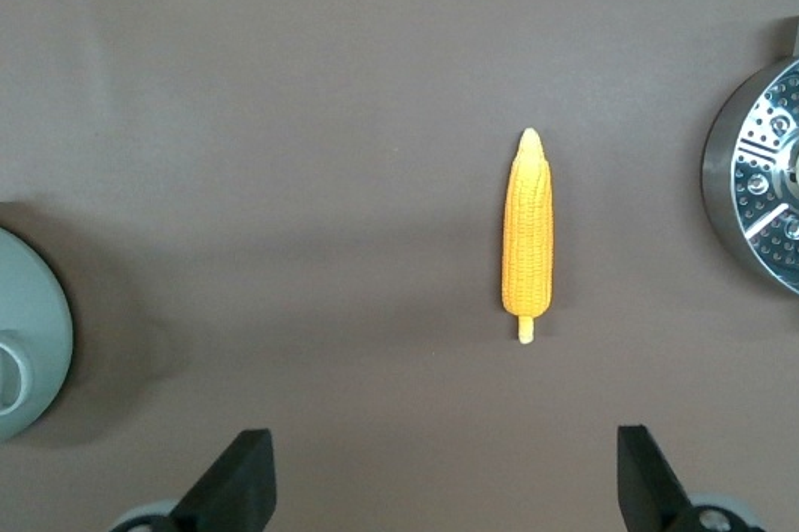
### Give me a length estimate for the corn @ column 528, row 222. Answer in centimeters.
21.2 cm

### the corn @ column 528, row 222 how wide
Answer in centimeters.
4.6 cm

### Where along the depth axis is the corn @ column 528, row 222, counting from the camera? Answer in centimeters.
54.7 cm

